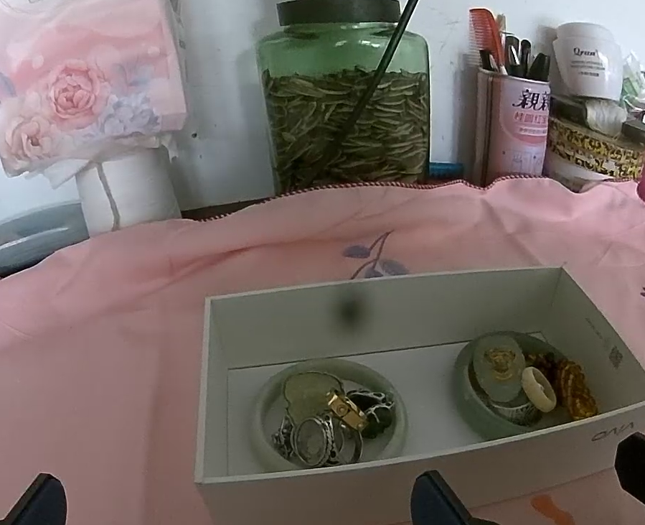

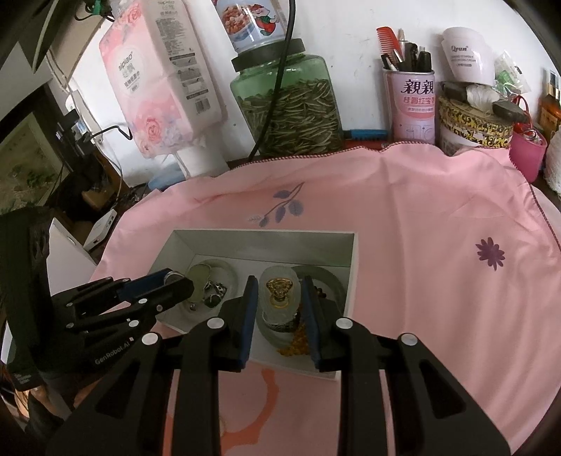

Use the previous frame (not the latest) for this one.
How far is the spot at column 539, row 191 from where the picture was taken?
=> roughly 33.7 centimetres
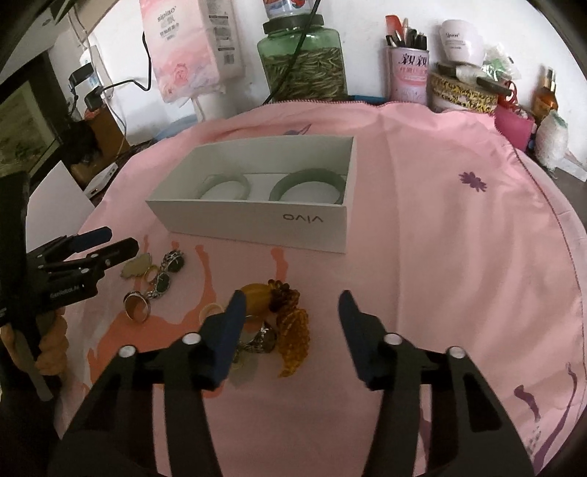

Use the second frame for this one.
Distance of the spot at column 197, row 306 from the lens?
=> roughly 18.3 centimetres
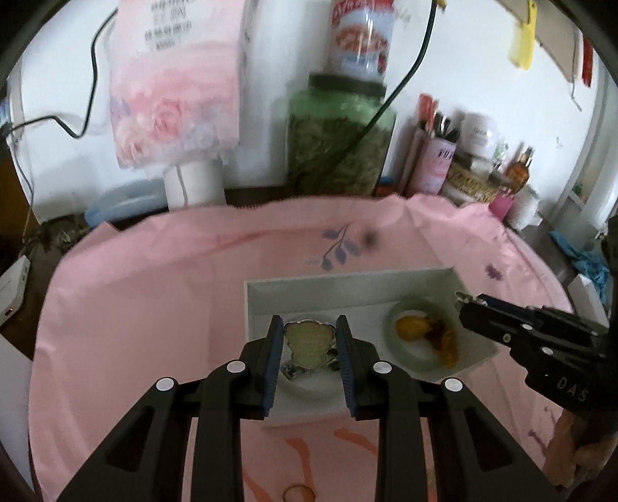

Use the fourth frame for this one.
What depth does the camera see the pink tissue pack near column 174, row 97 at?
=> roughly 13.9 centimetres
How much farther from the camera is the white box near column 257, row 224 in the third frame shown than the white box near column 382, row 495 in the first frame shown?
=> 3.2 centimetres
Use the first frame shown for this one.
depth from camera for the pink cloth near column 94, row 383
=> roughly 20.1 centimetres
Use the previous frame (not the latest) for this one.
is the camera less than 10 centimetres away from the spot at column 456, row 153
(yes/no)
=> no
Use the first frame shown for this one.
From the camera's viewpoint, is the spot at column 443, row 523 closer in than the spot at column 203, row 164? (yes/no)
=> yes
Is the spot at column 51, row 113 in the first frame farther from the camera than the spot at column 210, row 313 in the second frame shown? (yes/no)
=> yes
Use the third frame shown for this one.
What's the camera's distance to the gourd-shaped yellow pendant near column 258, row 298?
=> roughly 13.9 centimetres
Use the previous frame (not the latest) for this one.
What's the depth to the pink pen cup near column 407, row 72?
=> roughly 21.1 centimetres
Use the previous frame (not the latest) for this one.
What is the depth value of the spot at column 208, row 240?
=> roughly 19.7 centimetres
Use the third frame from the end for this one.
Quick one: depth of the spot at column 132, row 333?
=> roughly 8.9 centimetres
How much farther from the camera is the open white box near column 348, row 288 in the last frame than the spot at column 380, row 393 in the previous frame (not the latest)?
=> 8.7 centimetres
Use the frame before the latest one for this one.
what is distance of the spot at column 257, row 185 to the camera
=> roughly 22.9 centimetres
